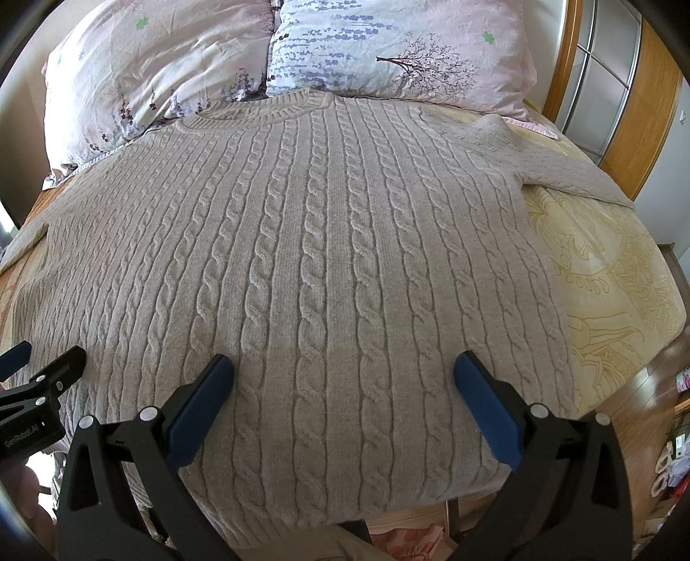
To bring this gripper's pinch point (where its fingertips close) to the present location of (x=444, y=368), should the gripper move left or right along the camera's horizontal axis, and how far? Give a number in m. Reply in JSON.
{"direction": "right", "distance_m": 0.047}

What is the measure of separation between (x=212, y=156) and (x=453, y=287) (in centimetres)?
24.9

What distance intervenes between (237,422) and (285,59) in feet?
1.31

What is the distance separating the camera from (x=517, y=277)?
14.4 cm

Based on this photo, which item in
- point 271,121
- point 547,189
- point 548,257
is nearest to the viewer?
point 548,257

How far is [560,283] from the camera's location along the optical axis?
14.3 cm

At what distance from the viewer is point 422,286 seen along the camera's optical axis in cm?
14.1

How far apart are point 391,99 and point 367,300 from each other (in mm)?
322

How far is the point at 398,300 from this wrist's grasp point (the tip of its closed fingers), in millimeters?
39

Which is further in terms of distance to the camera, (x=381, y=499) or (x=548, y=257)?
(x=548, y=257)

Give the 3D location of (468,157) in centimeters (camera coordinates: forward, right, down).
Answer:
(21.4, 11.8, -11.9)

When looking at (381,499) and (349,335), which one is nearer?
(381,499)

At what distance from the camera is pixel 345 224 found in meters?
0.17

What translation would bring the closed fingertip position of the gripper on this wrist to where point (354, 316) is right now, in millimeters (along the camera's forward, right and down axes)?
(3, 3, -19)

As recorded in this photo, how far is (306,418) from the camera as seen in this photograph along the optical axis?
106 millimetres

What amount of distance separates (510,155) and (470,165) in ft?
0.30

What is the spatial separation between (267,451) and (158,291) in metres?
0.12

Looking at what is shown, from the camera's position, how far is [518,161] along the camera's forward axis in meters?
0.23

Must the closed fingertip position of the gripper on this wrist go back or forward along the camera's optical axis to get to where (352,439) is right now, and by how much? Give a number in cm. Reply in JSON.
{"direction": "back", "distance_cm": 2.9}

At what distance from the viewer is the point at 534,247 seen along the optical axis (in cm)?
15.7

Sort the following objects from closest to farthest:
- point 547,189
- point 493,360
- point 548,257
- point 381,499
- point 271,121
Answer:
point 381,499
point 493,360
point 548,257
point 547,189
point 271,121

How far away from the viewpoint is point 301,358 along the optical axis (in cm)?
12.1

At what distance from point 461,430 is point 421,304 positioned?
6.8 cm

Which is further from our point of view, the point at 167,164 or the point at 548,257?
the point at 167,164

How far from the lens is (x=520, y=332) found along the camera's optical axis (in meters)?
0.12

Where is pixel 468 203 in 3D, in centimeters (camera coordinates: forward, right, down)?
(18.0, 9.3, -5.9)

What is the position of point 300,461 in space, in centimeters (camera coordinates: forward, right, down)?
(9.5, -1.9, 7.8)
